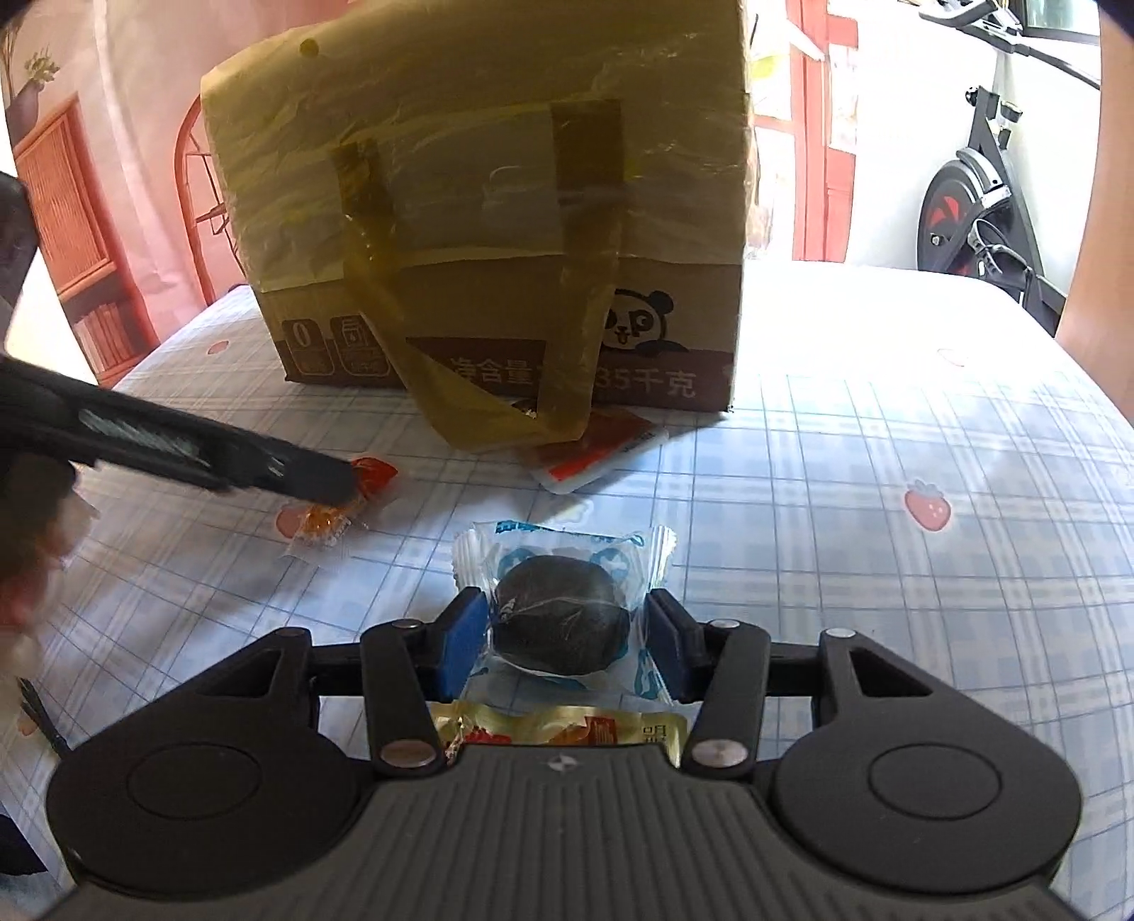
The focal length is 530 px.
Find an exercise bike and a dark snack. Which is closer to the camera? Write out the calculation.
Exercise bike: at (974, 225), depth ≈ 62.3 cm
Dark snack: at (560, 618), depth ≈ 12.9 cm
Depths: 12.9 < 62.3
Answer: dark snack
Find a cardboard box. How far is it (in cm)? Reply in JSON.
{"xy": [454, 94], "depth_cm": 17.4}
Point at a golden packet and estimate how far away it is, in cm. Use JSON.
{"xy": [462, 724], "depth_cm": 13.5}
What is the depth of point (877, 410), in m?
0.245
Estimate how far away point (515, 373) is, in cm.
27.1
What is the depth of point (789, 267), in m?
0.403
